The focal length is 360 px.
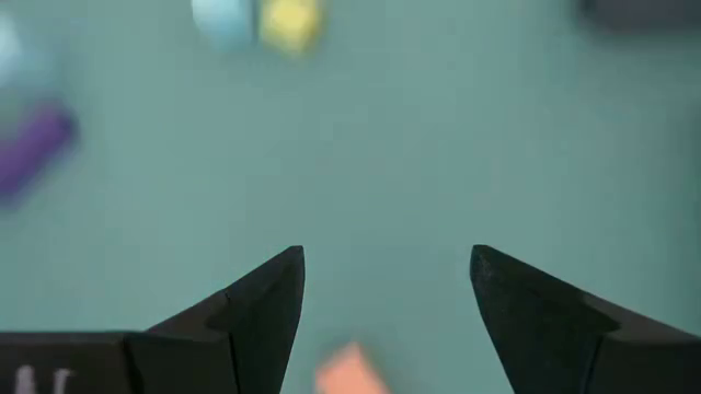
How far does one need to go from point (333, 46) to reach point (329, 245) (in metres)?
0.126

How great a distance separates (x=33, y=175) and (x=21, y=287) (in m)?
0.075

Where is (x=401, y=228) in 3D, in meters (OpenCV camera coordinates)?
(0.029, 0.017, 0.207)

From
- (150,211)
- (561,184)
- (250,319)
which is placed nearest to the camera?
(250,319)

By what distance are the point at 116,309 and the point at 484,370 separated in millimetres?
225

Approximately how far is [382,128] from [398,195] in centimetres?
4.2

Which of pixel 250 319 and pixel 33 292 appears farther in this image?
pixel 33 292

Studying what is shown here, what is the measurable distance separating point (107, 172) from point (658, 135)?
337 mm

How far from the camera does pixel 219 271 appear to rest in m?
0.217

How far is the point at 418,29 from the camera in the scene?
22.0 cm

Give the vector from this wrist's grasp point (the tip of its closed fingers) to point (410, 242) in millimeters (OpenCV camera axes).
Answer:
(23, 7, 97)

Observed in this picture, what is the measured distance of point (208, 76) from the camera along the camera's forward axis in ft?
0.764

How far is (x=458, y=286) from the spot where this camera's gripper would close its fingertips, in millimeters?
108

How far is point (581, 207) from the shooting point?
19.7 centimetres

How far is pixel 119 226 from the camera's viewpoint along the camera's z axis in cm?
22.8

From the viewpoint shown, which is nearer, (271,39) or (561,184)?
(561,184)

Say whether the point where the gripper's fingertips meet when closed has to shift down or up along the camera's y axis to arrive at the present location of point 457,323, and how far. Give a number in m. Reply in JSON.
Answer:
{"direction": "down", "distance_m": 0.051}

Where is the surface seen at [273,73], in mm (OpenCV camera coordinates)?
(-51, -81, 228)

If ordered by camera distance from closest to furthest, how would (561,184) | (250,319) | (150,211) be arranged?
(250,319) → (561,184) → (150,211)

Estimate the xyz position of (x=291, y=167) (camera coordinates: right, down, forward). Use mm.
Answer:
(-37, -19, 219)

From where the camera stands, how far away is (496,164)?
205 millimetres

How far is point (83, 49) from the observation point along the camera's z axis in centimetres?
24.7

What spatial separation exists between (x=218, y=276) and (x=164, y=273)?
0.118ft

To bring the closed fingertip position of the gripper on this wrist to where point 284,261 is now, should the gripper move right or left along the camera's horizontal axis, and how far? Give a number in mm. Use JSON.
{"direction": "left", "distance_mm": 28}

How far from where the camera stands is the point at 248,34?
9.17 inches

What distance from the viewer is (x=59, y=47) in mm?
249

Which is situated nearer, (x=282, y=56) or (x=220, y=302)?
(x=220, y=302)
